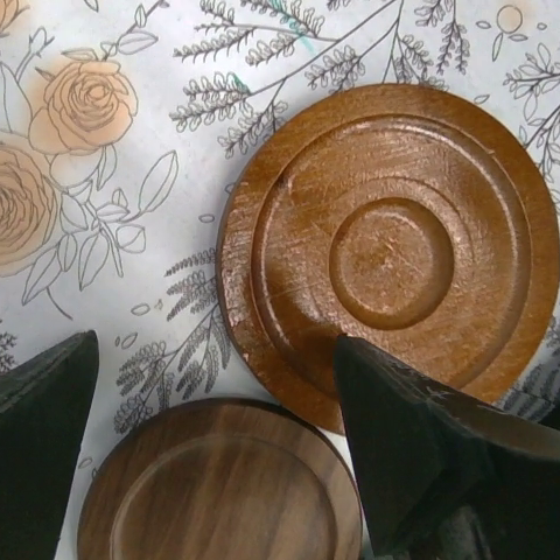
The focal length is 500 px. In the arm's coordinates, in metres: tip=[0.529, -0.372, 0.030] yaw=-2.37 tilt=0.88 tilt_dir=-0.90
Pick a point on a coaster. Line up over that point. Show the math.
Coaster: at (390, 242)
Going straight down, the gripper lands at: (212, 345)
Offset right in the image ≈ 0.055 m
Offset up in the image ≈ 0.033 m
Image right, in the arm's axes = (cos(yaw), sin(yaw)) = (cos(-2.37), sin(-2.37)) = (-0.717, -0.697)
Image up, in the arm's axes = (-sin(yaw), cos(yaw)) = (0.697, -0.717)
Move = offset right × image right + offset up × image up = 0.055 × (-0.717, -0.697) + 0.033 × (0.697, -0.717) = (-0.016, -0.062) m
Goal = tip + move = (0.529, -0.372) + (-0.016, -0.062) = (0.513, -0.434) m
Distance to move = √((-0.016)² + (-0.062)²) = 0.064 m
Lined up before the move (within 0.02 m)? 0.064 ≥ 0.02, so no
